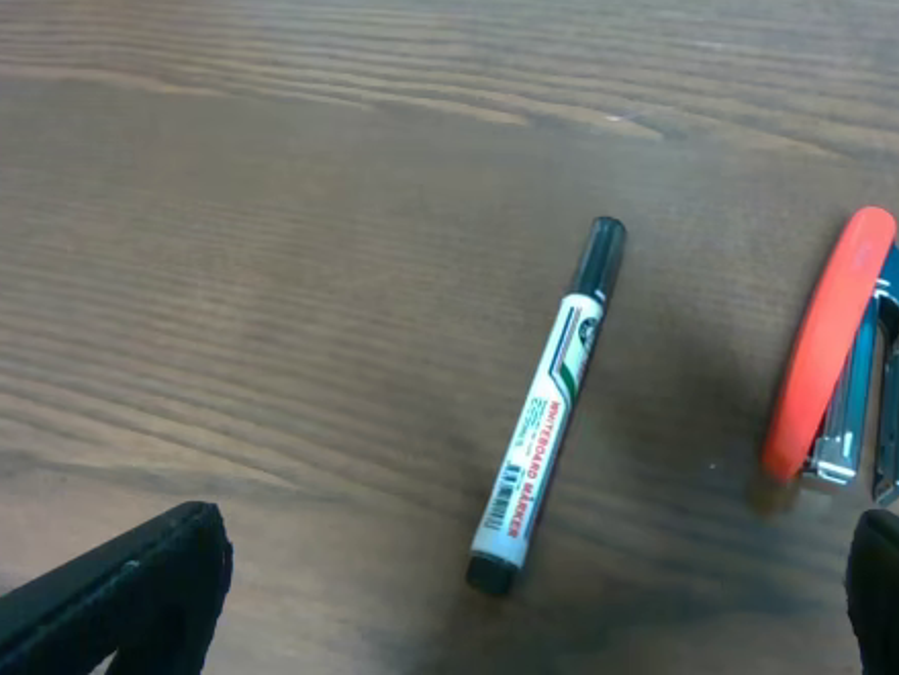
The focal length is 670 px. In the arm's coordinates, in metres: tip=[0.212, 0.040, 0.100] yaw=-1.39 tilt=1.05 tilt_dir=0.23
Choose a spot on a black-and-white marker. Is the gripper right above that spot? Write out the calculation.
Black-and-white marker: at (546, 414)
Spot straight below the gripper: (555, 645)
Error right in the image ≈ -0.001 m
Error up in the image ≈ 0.064 m
Image right, in the arm's axes = (cos(yaw), sin(yaw)) = (cos(-1.39), sin(-1.39)) = (0.180, -0.984)
Image up, in the arm's axes = (-sin(yaw), cos(yaw)) = (0.984, 0.180)
Move = error right × image right + error up × image up = -0.001 × (0.180, -0.984) + 0.064 × (0.984, 0.180) = (0.063, 0.013) m
New position = tip + move = (0.212, 0.040) + (0.063, 0.013) = (0.275, 0.053) m
Length of the move = √(0.063² + 0.013²) = 0.064 m
Lined up (within 0.02 m)? 0.064 ≥ 0.02, so no
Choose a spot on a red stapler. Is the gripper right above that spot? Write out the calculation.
Red stapler: at (848, 381)
Spot straight below the gripper: (555, 645)
Error right in the image ≈ 0.094 m
Error up in the image ≈ 0.072 m
Image right, in the arm's axes = (cos(yaw), sin(yaw)) = (cos(-1.39), sin(-1.39)) = (0.180, -0.984)
Image up, in the arm's axes = (-sin(yaw), cos(yaw)) = (0.984, 0.180)
Move = error right × image right + error up × image up = 0.094 × (0.180, -0.984) + 0.072 × (0.984, 0.180) = (0.088, -0.080) m
New position = tip + move = (0.212, 0.040) + (0.088, -0.080) = (0.300, -0.040) m
Length of the move = √(0.088² + (-0.080)²) = 0.119 m
Lined up (within 0.02 m)? 0.119 ≥ 0.02, so no
